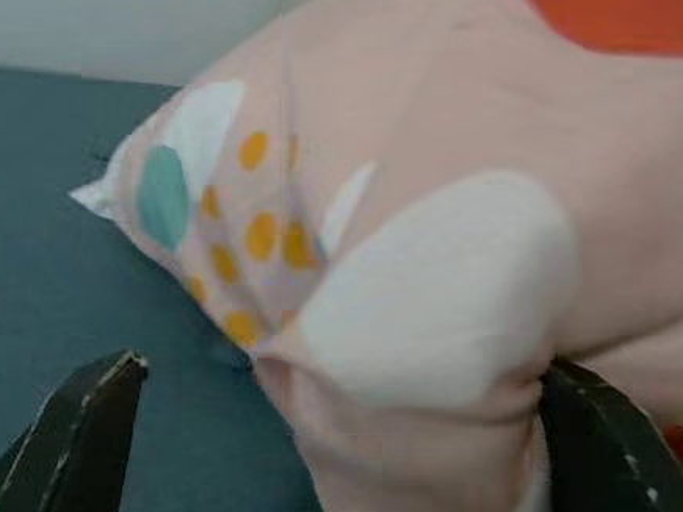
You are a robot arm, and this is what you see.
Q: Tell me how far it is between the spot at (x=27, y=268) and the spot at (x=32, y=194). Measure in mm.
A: 70 mm.
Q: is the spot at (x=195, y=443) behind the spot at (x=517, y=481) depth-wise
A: Yep.
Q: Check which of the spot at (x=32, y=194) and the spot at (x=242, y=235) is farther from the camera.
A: The spot at (x=32, y=194).
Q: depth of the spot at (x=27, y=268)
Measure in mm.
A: 270 mm.
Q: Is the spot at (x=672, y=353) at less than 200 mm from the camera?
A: Yep.
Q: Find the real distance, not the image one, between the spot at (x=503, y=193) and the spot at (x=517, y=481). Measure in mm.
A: 41 mm.
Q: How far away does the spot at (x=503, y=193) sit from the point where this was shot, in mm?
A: 89 mm.
